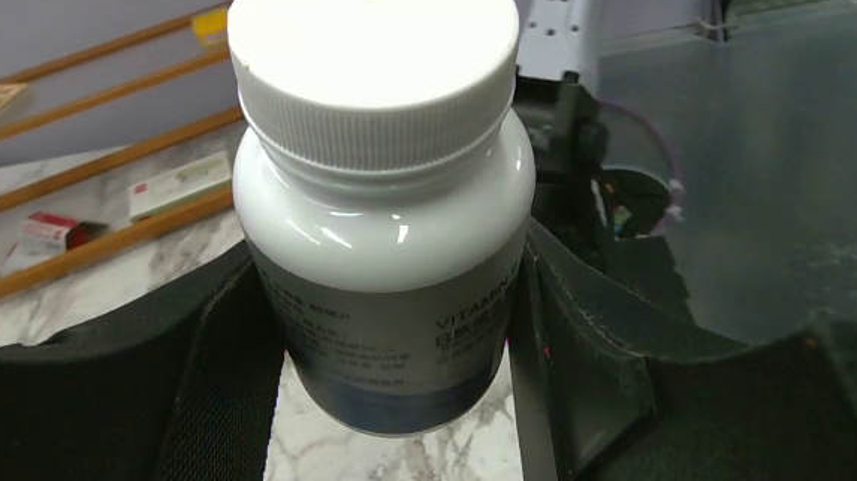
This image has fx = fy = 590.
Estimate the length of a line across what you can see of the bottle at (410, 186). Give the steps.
True size ≈ 4.7 cm
Opposite edges: (233, 193), (534, 182)
Size in the image = √((534 - 233)² + (193 - 182)²) = 301 px
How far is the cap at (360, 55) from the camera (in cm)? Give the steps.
True size ≈ 3.5 cm
Opposite edges: (232, 55), (515, 55)
Size in the image = 515 - 232 = 283 px
Distance from the camera = focal length · true size / size in the image = 590 · 3.5 / 283 = 7.3 cm
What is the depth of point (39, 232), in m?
0.601
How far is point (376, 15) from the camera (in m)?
0.077
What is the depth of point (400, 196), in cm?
7.8
